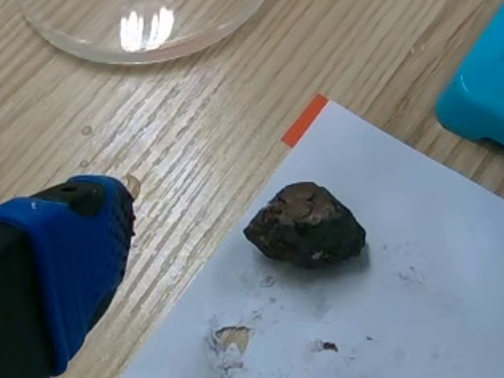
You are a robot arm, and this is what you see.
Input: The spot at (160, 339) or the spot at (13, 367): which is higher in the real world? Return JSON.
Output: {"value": "spot at (13, 367)"}
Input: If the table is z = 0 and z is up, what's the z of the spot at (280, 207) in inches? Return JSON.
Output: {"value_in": 0.8}
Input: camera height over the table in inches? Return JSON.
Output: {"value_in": 6.2}
